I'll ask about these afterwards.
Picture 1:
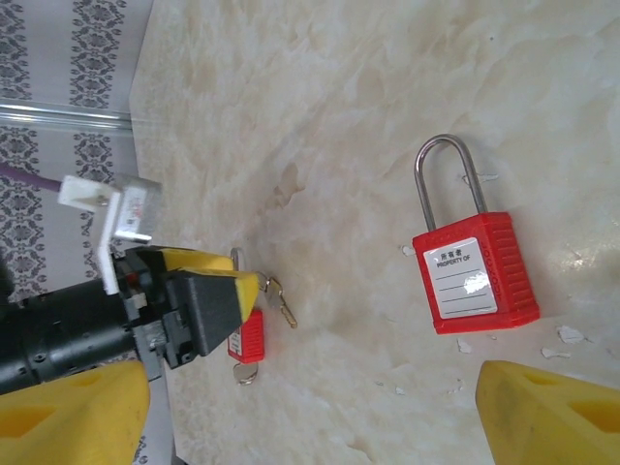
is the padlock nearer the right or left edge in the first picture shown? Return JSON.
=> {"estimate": "right"}
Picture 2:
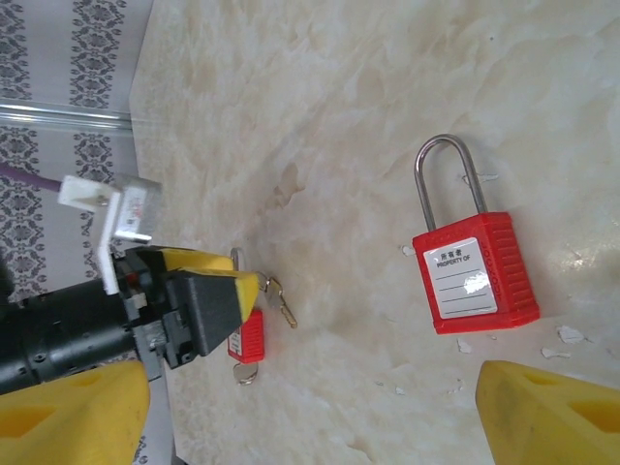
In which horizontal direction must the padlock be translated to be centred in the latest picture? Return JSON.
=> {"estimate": "left"}
